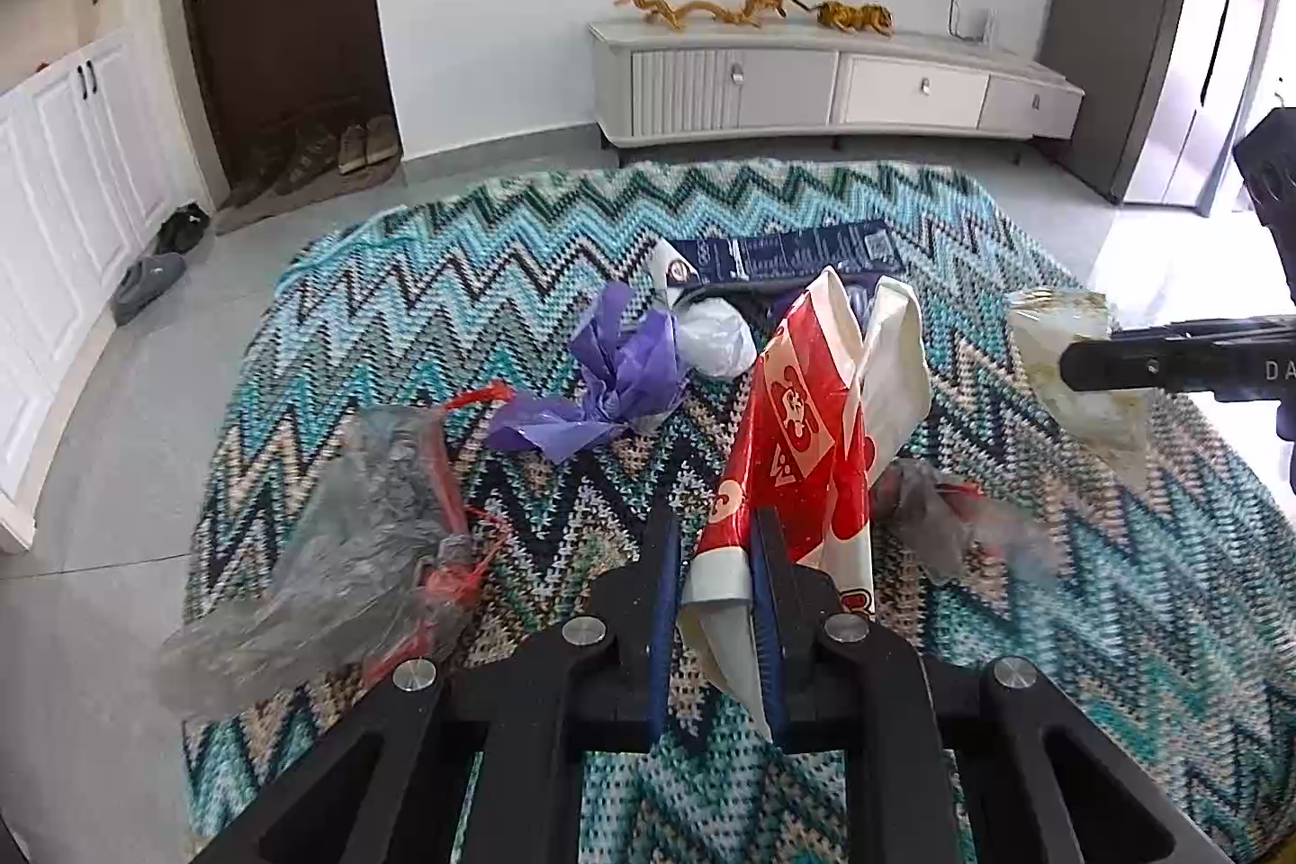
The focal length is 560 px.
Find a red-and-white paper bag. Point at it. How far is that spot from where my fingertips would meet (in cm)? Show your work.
Where the fingertips would meet: at (710, 527), depth ≈ 13.1 cm
Red-and-white paper bag: at (837, 395), depth ≈ 13.9 cm
Forward = object depth − fingertip depth = 13.9 − 13.1 = 0.8 cm
Right of the fingertips ≈ 3.2 cm
Down from the fingertips ≈ -3.2 cm
Total distance = √(forward² + right² + down²) = √(0.8² + 3.2² + (-3.2)²) = 4.6 cm
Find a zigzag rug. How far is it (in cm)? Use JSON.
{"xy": [737, 818], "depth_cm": 13.9}
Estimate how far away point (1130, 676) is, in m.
0.162
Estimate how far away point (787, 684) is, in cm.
6.9
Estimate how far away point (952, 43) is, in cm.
156.3
